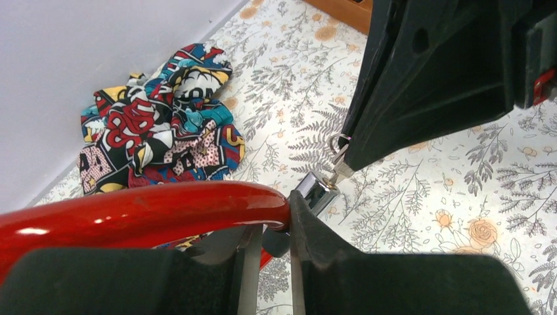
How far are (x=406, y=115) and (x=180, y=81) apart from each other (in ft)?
1.317

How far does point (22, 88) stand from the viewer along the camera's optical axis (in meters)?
0.441

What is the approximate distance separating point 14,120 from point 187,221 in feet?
1.832

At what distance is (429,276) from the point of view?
32 mm

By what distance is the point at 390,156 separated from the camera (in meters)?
0.376

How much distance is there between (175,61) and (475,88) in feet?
1.805

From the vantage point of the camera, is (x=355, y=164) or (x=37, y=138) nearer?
(x=355, y=164)

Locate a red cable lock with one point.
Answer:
(132,210)

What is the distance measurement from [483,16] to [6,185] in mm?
678

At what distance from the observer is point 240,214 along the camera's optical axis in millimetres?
90

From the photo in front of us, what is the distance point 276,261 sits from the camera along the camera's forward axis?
34.9 centimetres

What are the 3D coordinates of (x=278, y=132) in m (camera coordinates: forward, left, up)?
(0.442, 0.003, 0.043)

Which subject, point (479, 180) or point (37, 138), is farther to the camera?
point (37, 138)

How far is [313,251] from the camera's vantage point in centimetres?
7.4

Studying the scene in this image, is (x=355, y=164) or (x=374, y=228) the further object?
(x=374, y=228)

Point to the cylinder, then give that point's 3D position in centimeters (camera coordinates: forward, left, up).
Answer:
(315, 191), at (16.8, -2.1, -1.8)

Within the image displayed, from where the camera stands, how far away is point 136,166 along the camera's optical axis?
342mm

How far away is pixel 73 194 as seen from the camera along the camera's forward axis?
1.607 ft

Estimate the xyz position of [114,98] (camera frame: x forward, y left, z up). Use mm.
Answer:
(518, 306, 114)
